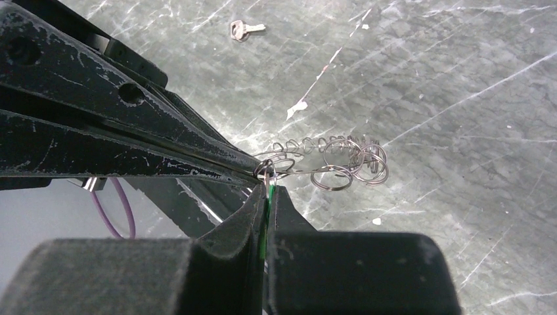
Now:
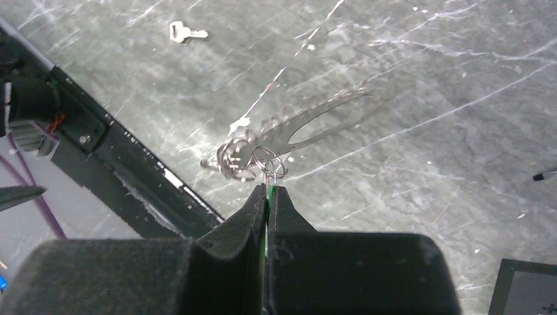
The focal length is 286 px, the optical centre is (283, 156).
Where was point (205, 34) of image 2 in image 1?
[263, 27]
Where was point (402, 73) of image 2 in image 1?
[462, 38]
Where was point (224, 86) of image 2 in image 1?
[280, 74]
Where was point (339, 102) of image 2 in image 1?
[399, 75]
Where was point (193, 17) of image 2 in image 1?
[251, 16]
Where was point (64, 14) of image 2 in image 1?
[138, 31]
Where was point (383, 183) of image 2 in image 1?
[458, 155]
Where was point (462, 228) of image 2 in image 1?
out of view
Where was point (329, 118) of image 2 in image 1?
[390, 92]
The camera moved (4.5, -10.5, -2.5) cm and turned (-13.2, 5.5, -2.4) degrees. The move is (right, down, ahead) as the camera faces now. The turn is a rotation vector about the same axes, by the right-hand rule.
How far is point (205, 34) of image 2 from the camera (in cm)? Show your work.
In image 1: (263, 27)
Lens distortion: small
Without the rotation = (263, 27) rotated by (13.2, -5.5, 2.4) degrees = (238, -67)
Disparity in y = -67 - 34 = -101 px
Pixels from centre = -67 - 156 = -223 px
Depth = (focal length * move down - pixels from centre * move ahead) / disparity = (286 * (-10.5) - (-223) * (-2.5)) / (-101) = (-3003 - 557.5) / (-101) = -3560.5 / (-101) = 35.3 cm
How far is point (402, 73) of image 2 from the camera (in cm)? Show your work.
In image 1: (462, 38)
Lens distortion: small
Without the rotation = (462, 38) rotated by (13.2, -5.5, 2.4) degrees = (452, -31)
Disparity in y = -31 - 73 = -104 px
Pixels from centre = -31 - 156 = -187 px
Depth = (focal length * move down - pixels from centre * move ahead) / disparity = (286 * (-10.5) - (-187) * (-2.5)) / (-104) = (-3003 - 467.5) / (-104) = -3470.5 / (-104) = 33.4 cm
